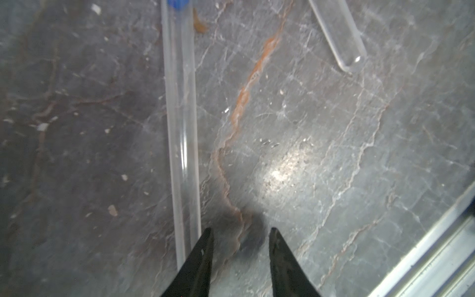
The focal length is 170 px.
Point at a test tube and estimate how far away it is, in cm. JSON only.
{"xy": [332, 11], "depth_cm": 9.7}
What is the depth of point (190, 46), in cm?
9.1
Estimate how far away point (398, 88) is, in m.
0.106
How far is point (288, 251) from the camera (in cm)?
7.5
